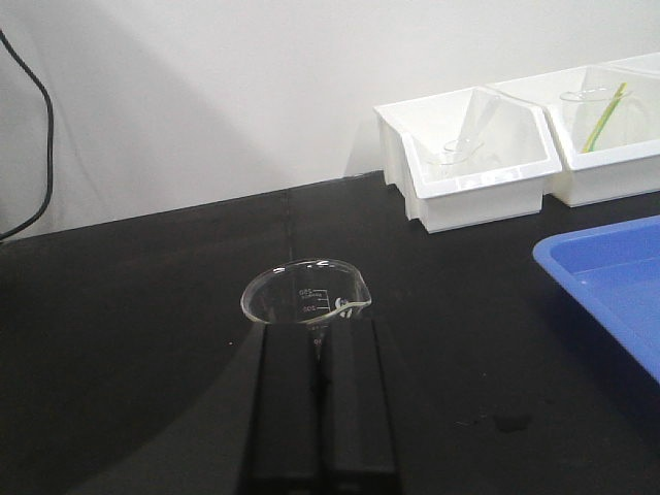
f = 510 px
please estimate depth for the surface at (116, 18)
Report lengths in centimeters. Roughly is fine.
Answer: 71 cm
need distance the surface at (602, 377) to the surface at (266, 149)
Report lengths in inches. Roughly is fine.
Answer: 23 in
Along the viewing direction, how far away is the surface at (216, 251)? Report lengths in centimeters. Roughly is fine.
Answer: 64 cm
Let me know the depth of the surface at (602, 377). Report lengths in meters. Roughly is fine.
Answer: 0.34 m
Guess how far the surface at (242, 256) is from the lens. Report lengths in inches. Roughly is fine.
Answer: 24 in
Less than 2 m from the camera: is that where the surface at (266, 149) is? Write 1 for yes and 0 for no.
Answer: 1
